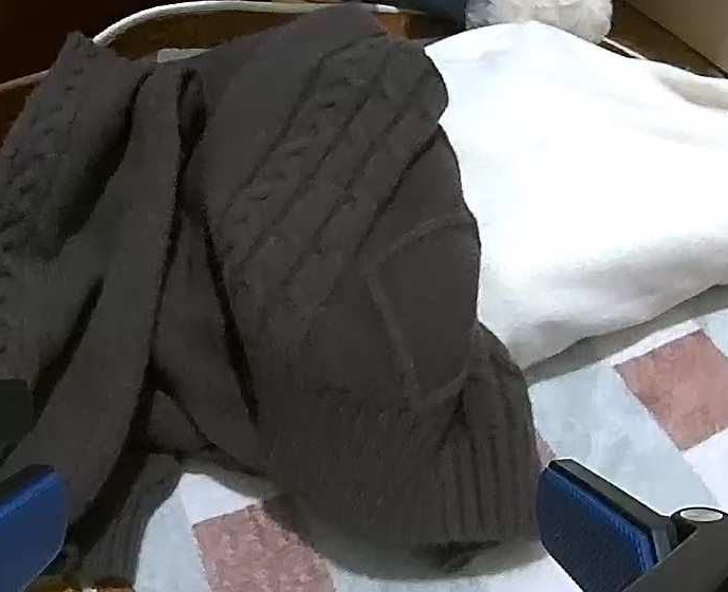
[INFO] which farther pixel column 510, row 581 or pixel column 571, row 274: pixel column 571, row 274
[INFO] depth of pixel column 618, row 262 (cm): 42.1
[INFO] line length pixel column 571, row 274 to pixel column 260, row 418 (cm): 18.1
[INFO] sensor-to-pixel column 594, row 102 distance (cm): 50.2
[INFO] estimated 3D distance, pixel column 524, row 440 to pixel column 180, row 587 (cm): 18.3
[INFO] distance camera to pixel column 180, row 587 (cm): 36.3
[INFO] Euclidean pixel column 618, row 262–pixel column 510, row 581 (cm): 18.2
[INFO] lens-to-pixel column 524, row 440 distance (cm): 36.9
